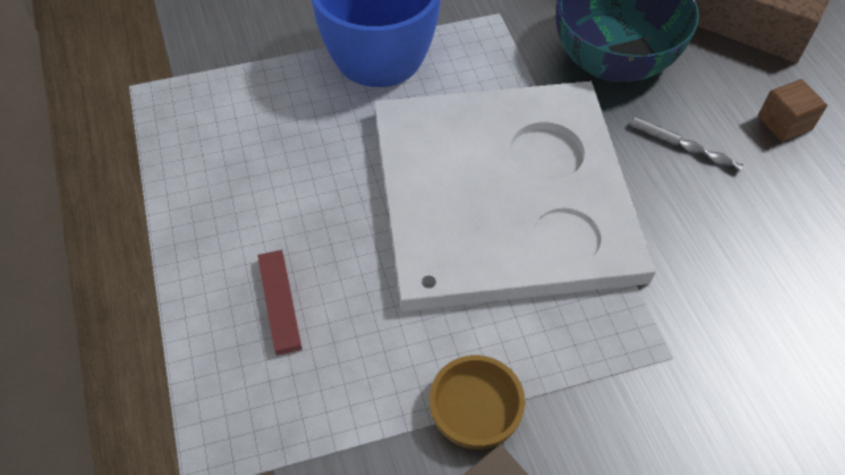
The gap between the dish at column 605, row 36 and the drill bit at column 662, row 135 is 30 mm.
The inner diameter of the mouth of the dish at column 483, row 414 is 49 mm.
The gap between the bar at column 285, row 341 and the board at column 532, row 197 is 66 mm.
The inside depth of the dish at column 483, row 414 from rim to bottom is 11 mm.
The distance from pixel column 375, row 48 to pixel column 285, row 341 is 220 mm.
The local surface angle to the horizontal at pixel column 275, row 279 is 0°.
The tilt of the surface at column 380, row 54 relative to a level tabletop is 83°.
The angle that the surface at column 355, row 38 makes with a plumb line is 3°.
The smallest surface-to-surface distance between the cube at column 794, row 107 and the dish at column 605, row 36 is 68 mm.
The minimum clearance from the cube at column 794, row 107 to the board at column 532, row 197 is 123 mm.
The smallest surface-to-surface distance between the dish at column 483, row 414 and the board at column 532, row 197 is 43 mm.
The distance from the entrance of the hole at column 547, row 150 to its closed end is 8 mm.
